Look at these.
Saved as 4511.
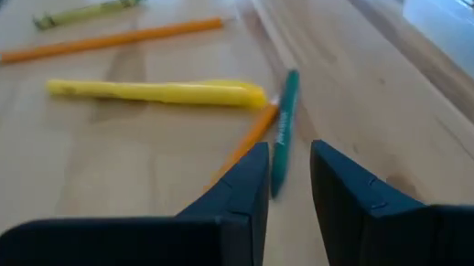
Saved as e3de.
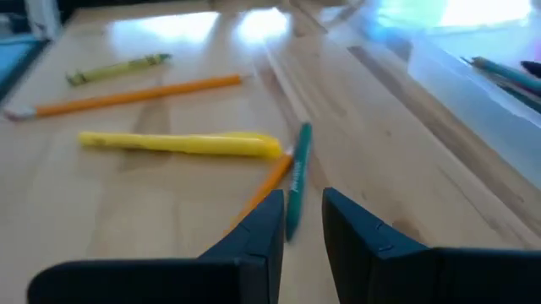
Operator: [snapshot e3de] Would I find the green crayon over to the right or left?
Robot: left
